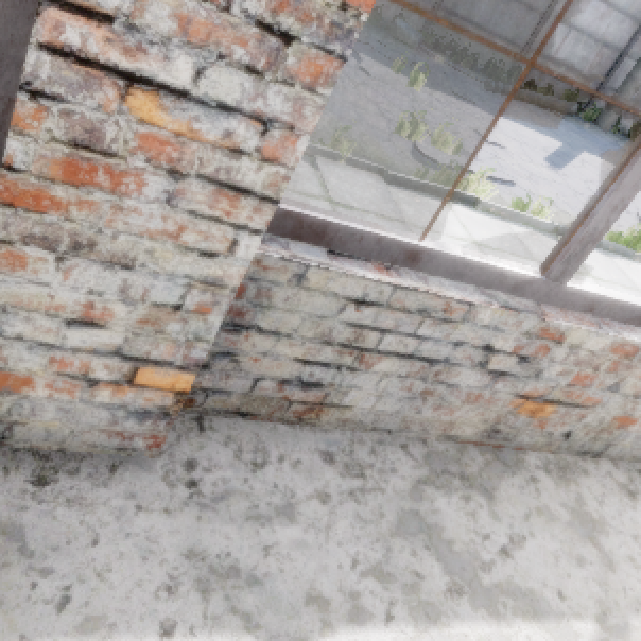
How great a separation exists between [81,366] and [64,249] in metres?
0.38

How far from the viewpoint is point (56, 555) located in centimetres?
180

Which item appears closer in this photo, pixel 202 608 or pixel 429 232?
pixel 202 608

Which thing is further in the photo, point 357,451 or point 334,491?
point 357,451

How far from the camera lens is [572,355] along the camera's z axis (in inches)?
105

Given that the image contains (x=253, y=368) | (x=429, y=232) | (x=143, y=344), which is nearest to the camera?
(x=143, y=344)

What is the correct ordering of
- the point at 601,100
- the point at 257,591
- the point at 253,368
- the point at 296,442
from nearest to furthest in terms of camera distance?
the point at 257,591 < the point at 253,368 < the point at 296,442 < the point at 601,100

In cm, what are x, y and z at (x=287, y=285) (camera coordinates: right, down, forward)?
(-10, -11, 208)

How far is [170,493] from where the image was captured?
209 cm

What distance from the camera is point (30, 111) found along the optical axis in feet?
4.44

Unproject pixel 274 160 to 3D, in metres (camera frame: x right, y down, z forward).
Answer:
(-0.10, -0.37, 1.56)

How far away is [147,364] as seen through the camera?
1.89 meters

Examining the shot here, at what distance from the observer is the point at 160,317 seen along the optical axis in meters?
1.79

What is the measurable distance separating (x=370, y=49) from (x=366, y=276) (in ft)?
40.3

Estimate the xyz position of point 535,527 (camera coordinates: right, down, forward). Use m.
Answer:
(0.85, 0.81, 2.70)

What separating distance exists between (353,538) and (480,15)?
57.4 ft

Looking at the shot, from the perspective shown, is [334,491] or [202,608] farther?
[334,491]

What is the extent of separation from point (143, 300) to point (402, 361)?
1053 mm

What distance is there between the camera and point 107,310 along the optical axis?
1.73 metres

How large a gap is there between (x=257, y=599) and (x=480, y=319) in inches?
46.1

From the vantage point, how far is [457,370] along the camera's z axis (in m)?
2.56

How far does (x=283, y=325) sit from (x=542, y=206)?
323 inches

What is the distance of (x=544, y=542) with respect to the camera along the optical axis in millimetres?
2656
